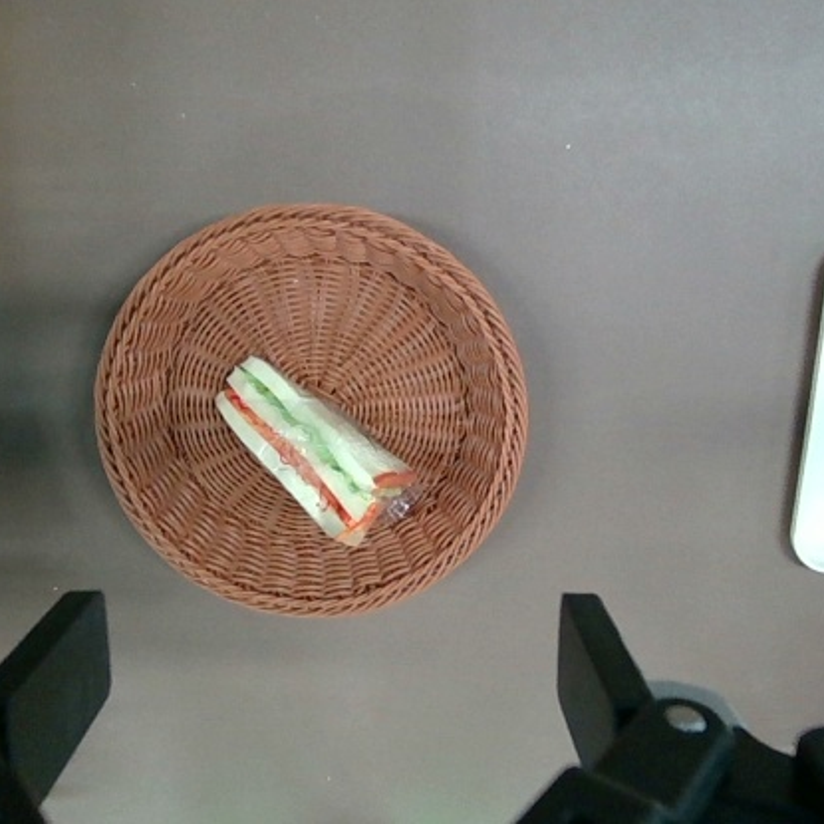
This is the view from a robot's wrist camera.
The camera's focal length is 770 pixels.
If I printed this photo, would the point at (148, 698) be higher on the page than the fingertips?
no
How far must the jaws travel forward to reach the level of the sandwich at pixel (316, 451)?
315 millimetres
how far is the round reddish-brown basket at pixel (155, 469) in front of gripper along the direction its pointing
380 millimetres
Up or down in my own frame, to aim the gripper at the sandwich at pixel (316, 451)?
down
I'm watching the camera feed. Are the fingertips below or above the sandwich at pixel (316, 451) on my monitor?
below
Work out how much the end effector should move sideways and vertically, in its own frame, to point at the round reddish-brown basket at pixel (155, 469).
left by 158 millimetres, then down by 92 millimetres
